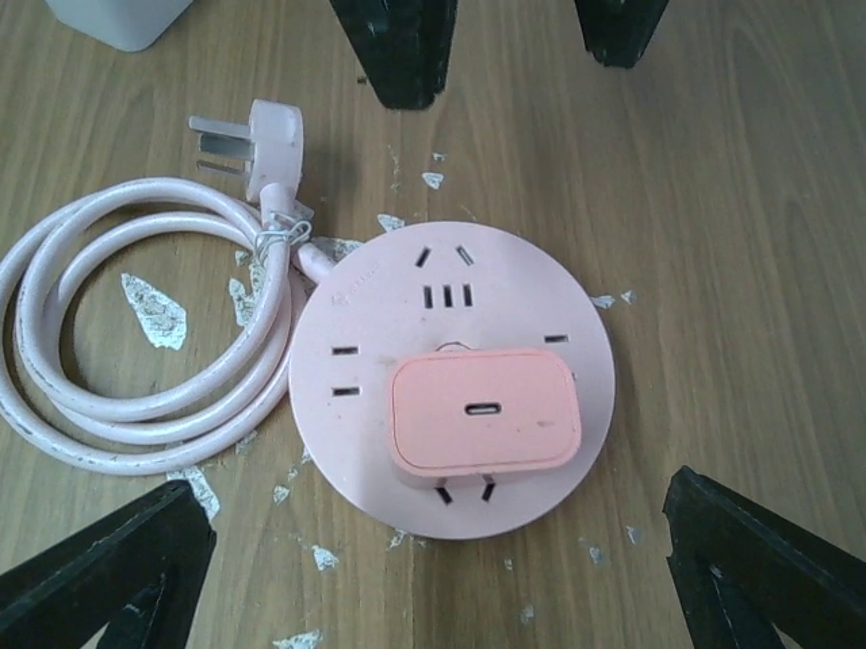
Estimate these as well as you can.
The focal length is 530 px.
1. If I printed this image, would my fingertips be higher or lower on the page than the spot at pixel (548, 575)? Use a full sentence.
In the image, the fingertips appear higher than the spot at pixel (548, 575).
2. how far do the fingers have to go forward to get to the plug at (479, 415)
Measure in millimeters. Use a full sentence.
Ignoring sideways offset, the plug at (479, 415) is ahead of the fingertips along the approach axis by 24 millimeters.
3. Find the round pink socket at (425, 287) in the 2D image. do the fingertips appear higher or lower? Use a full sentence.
In the 2D image, the fingertips appear lower than the round pink socket at (425, 287).
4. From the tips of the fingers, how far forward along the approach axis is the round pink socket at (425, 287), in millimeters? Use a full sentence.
Moving straight along its axis, the tool tip reaches the level of the round pink socket at (425, 287) after 87 millimeters.
